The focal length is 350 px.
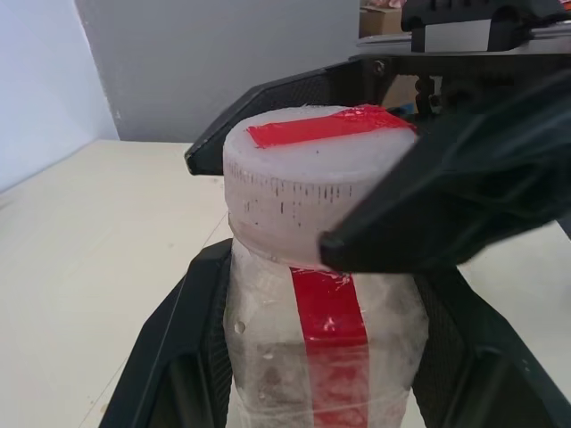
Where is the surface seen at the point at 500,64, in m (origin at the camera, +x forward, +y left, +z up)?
(0.091, -0.056, 0.040)

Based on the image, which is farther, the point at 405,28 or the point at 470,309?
the point at 405,28

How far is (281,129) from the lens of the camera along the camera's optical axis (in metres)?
0.068

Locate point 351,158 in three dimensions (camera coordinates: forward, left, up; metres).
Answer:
(0.061, -0.011, 0.010)

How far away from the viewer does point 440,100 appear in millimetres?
110

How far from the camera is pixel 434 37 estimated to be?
0.104 metres

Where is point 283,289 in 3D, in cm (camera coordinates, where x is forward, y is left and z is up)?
(6.8, 0.1, -1.4)

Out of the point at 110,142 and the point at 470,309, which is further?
the point at 110,142

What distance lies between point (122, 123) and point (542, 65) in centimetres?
86.7

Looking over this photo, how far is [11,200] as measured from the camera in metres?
0.559

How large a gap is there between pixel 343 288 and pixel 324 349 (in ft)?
0.039

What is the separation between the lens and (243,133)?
0.069 metres

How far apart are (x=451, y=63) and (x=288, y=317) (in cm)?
8.6

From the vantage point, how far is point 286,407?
72mm

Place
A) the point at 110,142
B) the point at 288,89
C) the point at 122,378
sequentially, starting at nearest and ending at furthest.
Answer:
the point at 122,378, the point at 288,89, the point at 110,142

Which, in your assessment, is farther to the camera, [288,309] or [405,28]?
[405,28]

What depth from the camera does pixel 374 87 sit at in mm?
116

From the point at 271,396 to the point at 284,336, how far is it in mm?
17

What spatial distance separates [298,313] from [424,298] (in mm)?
26

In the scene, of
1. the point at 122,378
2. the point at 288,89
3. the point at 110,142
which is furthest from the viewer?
the point at 110,142

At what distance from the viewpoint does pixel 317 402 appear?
70 millimetres

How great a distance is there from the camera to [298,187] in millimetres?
57

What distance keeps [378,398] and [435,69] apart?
0.301 feet
